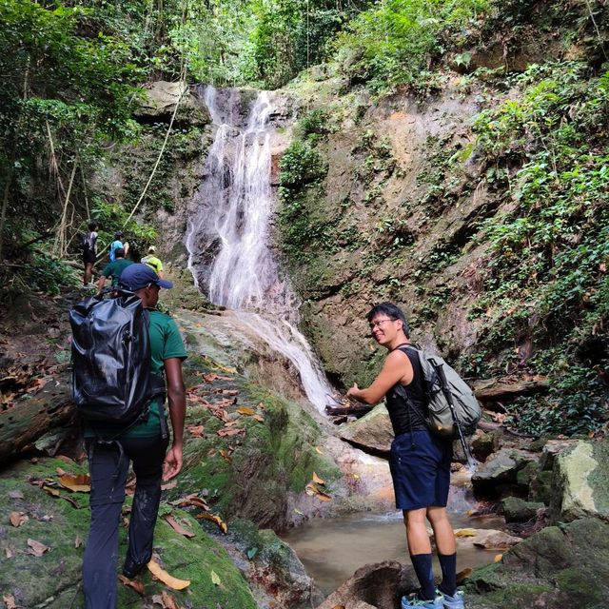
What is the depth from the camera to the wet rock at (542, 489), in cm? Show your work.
Opposite edges: (549, 470), (545, 504)
True size across the line of sight: about 39.4 cm
Apparent size = sqrt((549 - 545)^2 + (504 - 470)^2) = 34 px
Focal length: about 470 px
Depth = focal length * true size / apparent size = 470 * 39.4 / 34 = 544.6 cm
